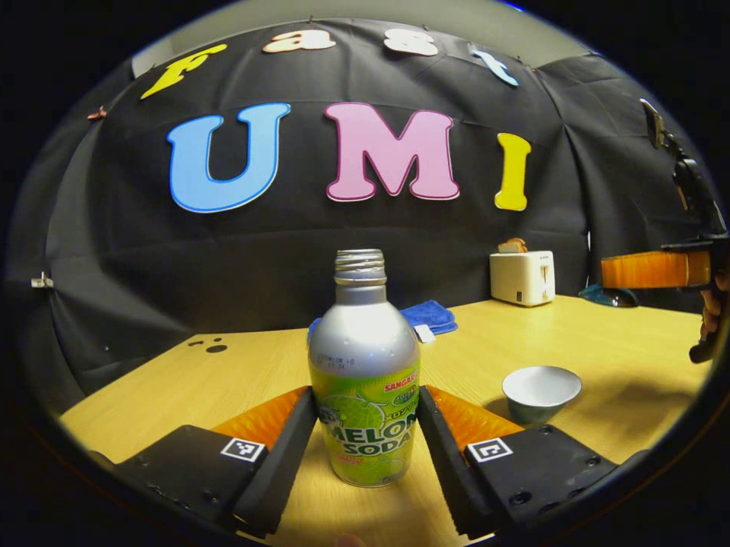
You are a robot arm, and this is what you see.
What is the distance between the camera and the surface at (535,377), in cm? 18.6 cm
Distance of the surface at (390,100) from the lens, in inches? 20.0 in
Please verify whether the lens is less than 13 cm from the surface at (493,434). yes
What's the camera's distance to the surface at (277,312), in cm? 56.1 cm
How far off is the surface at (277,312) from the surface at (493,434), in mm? 558 mm
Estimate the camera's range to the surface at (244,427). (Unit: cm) 7.8 cm
